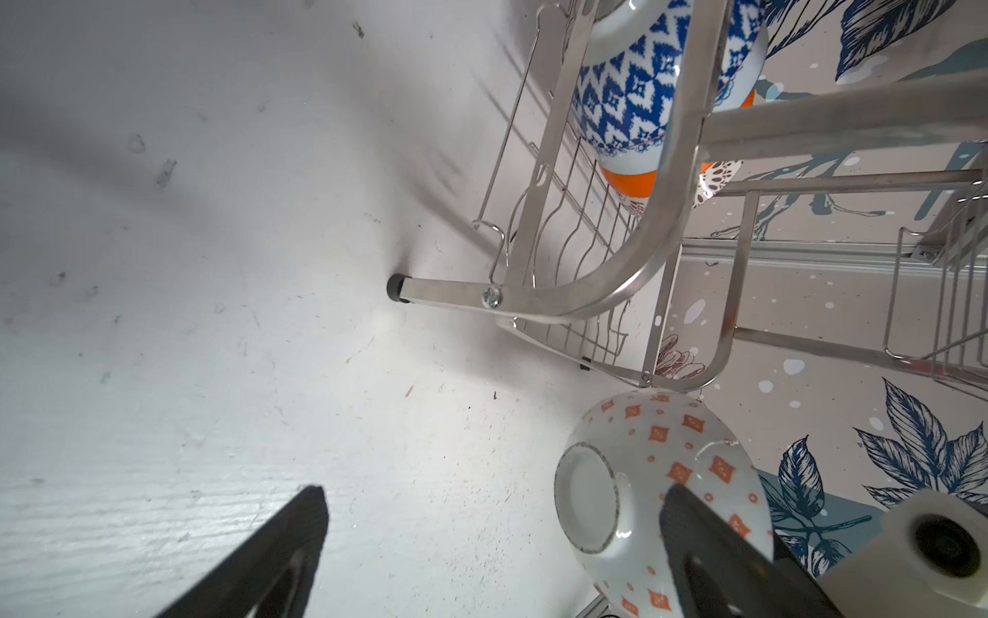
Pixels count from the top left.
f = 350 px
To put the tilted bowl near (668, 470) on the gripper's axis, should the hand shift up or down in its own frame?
down
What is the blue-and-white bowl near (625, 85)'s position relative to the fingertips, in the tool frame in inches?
right by 3.0, then up by 4.0, then forward by 6.2
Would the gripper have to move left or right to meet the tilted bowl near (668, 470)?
right
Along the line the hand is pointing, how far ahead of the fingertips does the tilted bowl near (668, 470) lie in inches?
2.0
